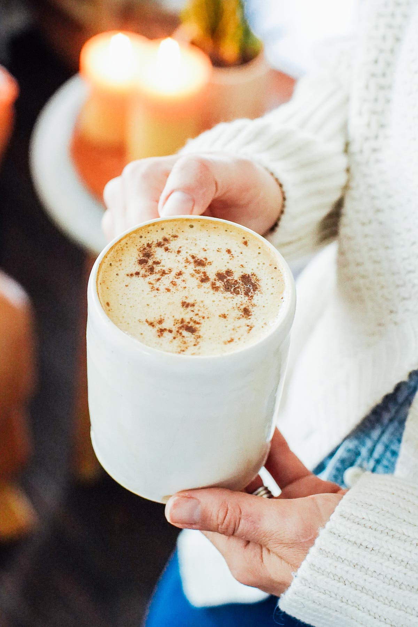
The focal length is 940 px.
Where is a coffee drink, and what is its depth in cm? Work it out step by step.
Location: (192, 287)
Opposite edges: (98, 279), (283, 293)
Span in the image = sqrt((283 - 98)**2 + (293 - 279)**2) = 186 px
Physical span ~ 8.4 cm
Distance = focal length * physical span / span in the image = 940 * 8.4 / 186 = 42.5 cm
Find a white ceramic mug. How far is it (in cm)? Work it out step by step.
Location: (182, 402)
Opposite edges: (92, 424), (283, 379)
Span in the image = sqrt((283 - 92)**2 + (424 - 379)**2) = 196 px
Physical span ~ 8.7 cm
Distance = focal length * physical span / span in the image = 940 * 8.7 / 196 = 41.7 cm
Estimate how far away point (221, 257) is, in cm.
44.0
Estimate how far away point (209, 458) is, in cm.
42.8
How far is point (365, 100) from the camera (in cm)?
53.9
